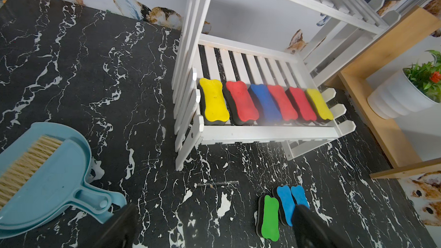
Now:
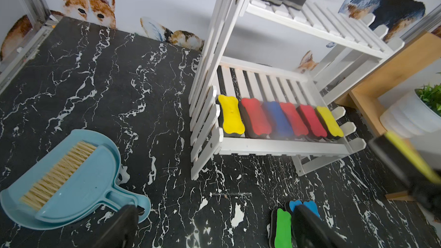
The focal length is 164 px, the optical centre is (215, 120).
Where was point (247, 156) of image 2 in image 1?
[233, 144]
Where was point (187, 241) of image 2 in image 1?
[170, 235]
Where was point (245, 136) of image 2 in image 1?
[230, 123]
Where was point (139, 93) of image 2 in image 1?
[113, 79]
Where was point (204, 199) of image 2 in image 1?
[188, 191]
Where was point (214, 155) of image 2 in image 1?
[198, 145]
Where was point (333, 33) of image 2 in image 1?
[327, 4]
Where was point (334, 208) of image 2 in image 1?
[321, 191]
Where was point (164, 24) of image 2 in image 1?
[139, 0]
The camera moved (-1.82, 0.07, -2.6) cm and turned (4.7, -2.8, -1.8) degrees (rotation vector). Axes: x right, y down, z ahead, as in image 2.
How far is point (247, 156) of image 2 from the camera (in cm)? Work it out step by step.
Match in image 1: (233, 144)
Lens distortion: small
Without the rotation = (233, 144) rotated by (-4.7, 2.8, 1.8) degrees = (241, 159)
Disparity in x = 241 - 247 = -6 px, too small to triangulate
Depth by eye: about 41.1 cm
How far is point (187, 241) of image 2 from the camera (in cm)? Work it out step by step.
Match in image 1: (170, 235)
Lens distortion: small, but non-square pixels can throw off triangulation
Depth by eye: about 28.1 cm
